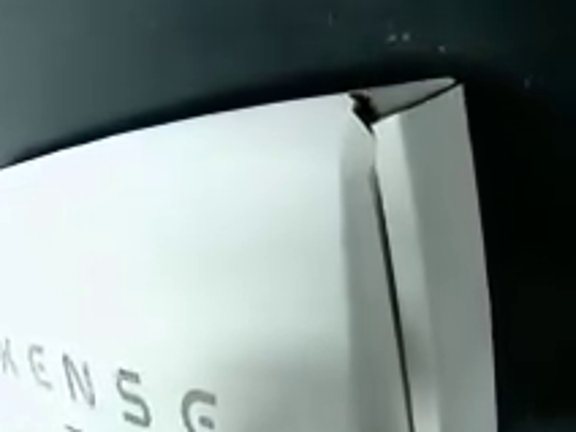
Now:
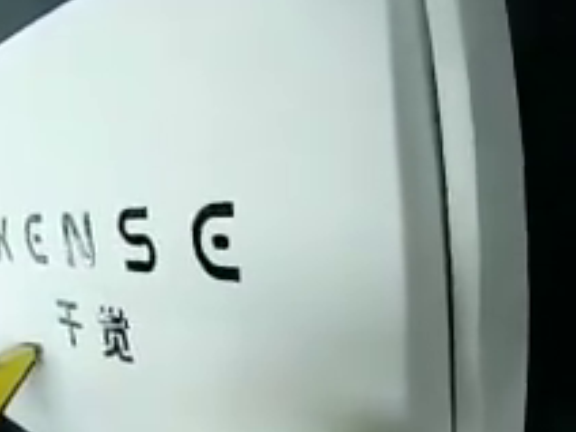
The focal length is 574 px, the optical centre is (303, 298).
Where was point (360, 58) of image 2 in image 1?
[334, 303]
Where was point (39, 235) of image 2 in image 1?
[42, 364]
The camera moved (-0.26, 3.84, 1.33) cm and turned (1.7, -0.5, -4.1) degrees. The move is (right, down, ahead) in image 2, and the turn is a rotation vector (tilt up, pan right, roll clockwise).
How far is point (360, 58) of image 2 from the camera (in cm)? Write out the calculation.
Same point in image 1: (334, 303)
Lens distortion: too large to triangulate
Depth ≈ 7.7 cm
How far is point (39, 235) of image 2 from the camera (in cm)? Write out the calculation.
Same point in image 1: (42, 364)
Lens distortion: too large to triangulate
Depth ≈ 14.2 cm
